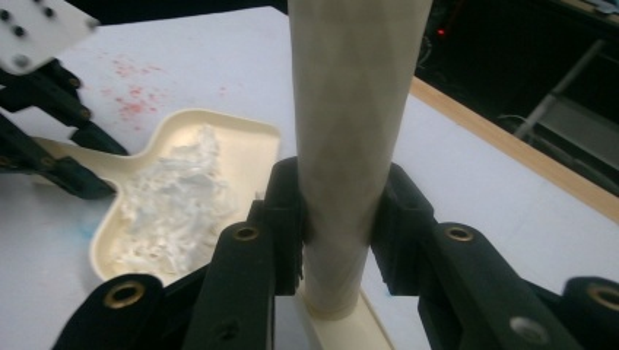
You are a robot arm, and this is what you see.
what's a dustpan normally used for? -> collecting swept-up debris
Is distance camera to the spot at pixel (400,137) smaller than 60 cm? Reply YES or NO. -> YES
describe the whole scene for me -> Black gripper fingers in the foreground hold an upright, pale cylindrical object over a white tabletop. To the left, another black gripper is at the handle of a cream dustpan with shredded white material in it. There are reddish marks on the table behind the pan, and the area past the table edge is dark.
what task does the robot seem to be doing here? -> It seems to be cleaning up a tabletop.
Taking the spot at pixel (45,130) as the reference, how far behind it is the spot at pixel (231,110) in depth? Reply in plain English. -> The spot at pixel (231,110) is farther by 7.3 cm.
Give me the depth of the spot at pixel (349,139). Reply in plain English. -> I'd say 6.9 cm.
